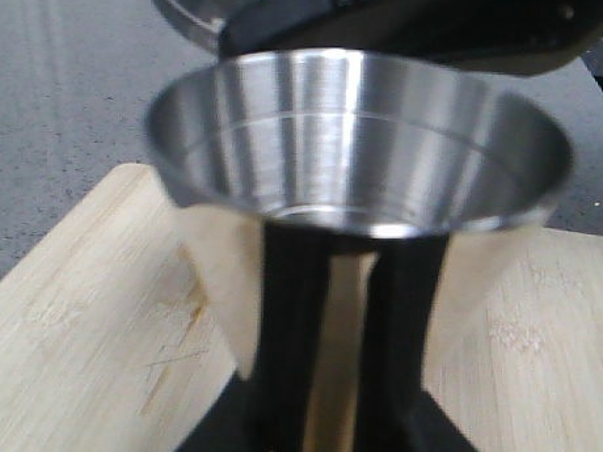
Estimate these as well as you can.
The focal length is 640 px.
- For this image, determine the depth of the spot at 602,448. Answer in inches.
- 7.6 inches
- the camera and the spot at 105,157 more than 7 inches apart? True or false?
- true
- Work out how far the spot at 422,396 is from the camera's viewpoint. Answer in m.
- 0.098 metres
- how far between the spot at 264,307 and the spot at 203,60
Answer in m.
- 0.487 metres
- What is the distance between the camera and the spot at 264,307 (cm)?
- 6.5 centimetres
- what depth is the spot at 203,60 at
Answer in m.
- 0.525 metres
